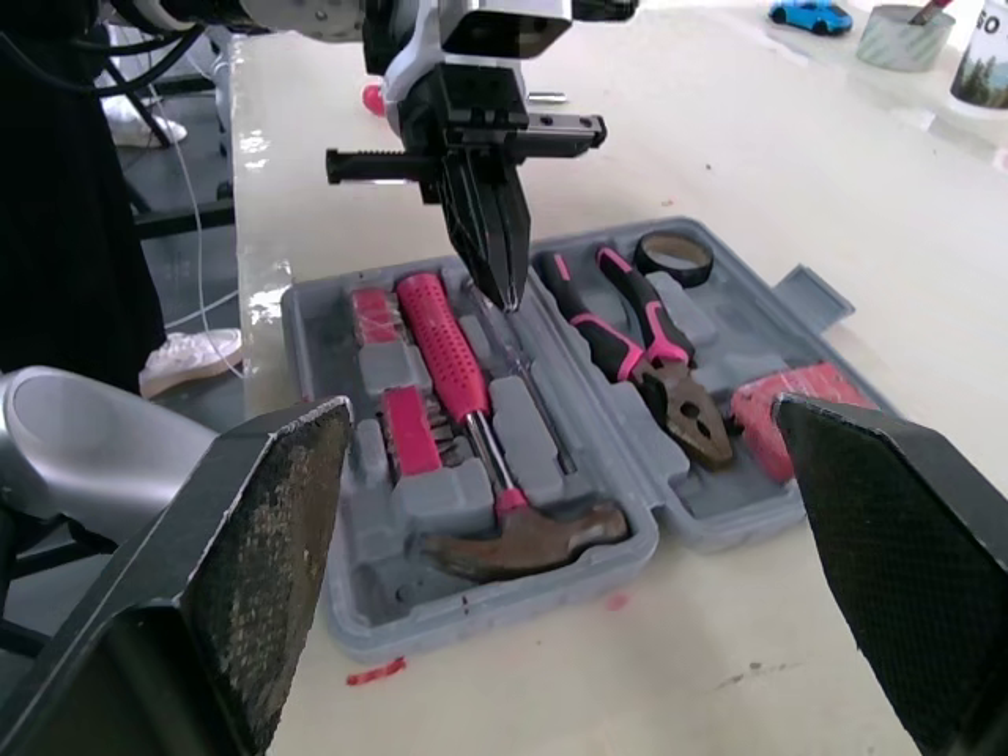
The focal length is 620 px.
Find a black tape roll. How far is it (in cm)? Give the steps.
Location: (676, 251)
Endpoints: (636, 244), (710, 270)
Apparent size = sqrt((710 - 636)^2 + (270 - 244)^2) = 78 px
True size: about 4.3 cm
Depth = focal length * true size / apparent size = 620 * 4.3 / 78 = 34.2 cm
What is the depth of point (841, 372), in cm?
27.4
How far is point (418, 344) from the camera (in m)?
0.299
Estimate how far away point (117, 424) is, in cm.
38.8
